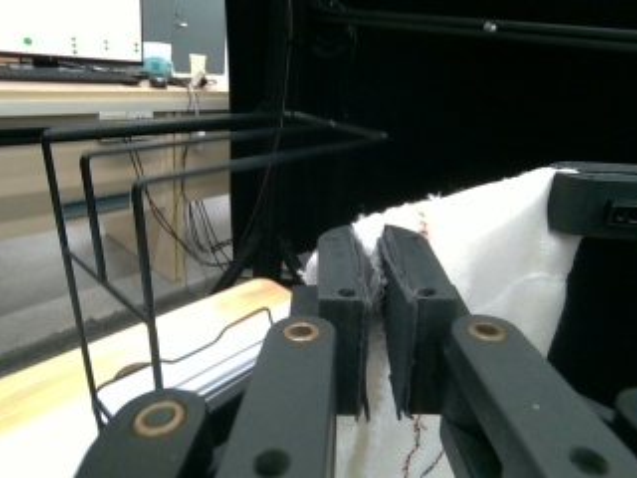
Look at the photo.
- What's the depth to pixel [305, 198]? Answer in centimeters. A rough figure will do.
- Approx. 156 cm
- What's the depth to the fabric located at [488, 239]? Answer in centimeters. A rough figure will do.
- Approx. 15 cm
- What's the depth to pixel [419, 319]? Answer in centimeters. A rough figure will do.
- Approx. 8 cm
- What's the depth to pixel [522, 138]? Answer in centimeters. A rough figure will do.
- Approx. 106 cm
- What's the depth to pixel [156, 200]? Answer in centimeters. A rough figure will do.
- Approx. 158 cm
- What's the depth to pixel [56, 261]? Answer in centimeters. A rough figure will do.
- Approx. 179 cm
